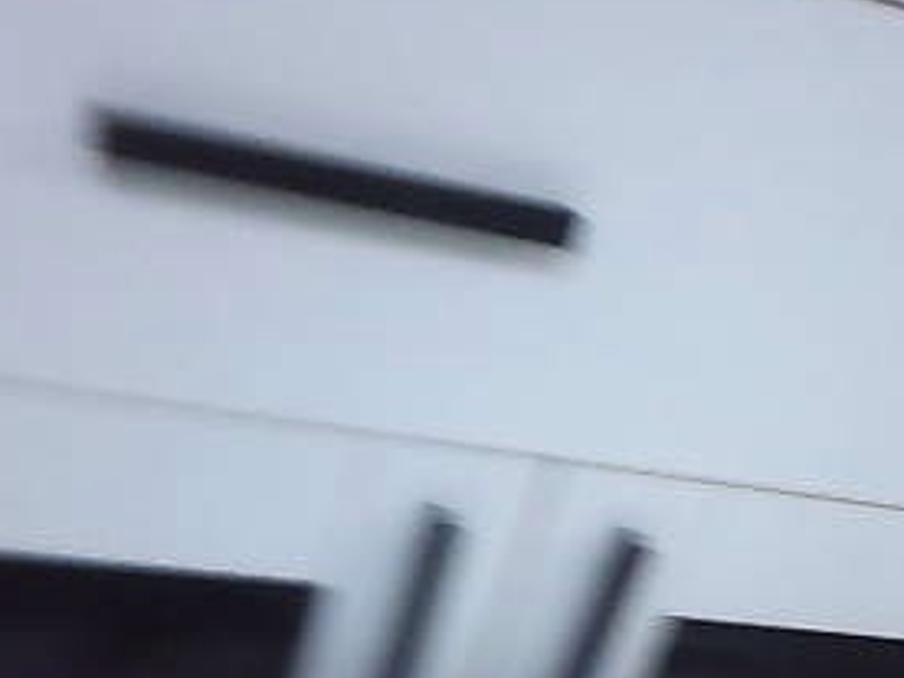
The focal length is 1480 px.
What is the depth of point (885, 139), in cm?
50.8
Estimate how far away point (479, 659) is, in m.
0.608
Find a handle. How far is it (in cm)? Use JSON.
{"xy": [129, 139], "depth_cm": 43.4}
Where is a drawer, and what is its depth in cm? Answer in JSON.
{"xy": [869, 221], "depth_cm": 52.6}
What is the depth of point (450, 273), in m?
0.499
